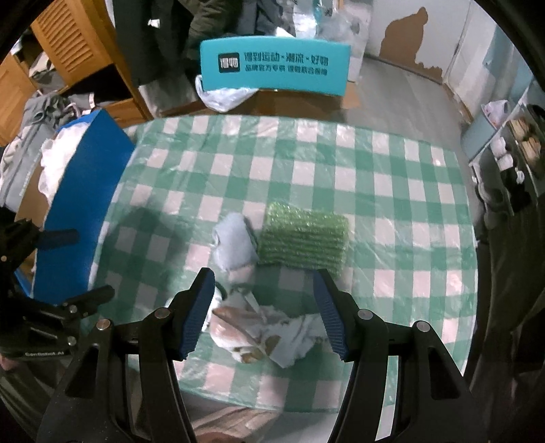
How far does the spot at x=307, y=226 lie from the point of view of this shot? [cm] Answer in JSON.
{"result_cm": 24.5}

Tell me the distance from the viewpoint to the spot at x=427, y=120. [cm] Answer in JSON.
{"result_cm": 76.9}

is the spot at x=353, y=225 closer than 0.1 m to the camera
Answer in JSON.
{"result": false}

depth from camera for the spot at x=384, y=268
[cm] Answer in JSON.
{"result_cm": 22.9}

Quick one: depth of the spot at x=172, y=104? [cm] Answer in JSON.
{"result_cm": 69.5}

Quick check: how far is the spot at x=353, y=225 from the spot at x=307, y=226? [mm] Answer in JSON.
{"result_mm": 64}

